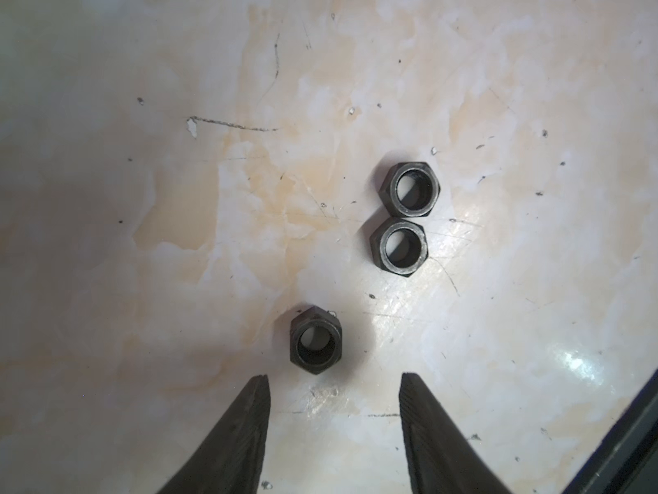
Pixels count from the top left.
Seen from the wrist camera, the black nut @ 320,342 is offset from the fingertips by 3 mm left.
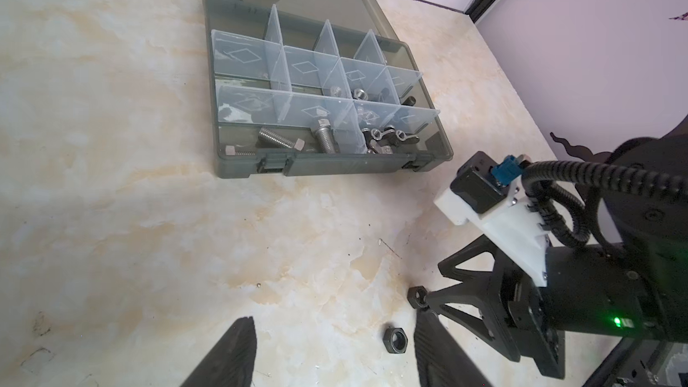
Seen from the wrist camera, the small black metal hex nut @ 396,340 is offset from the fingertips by 66 mm right.
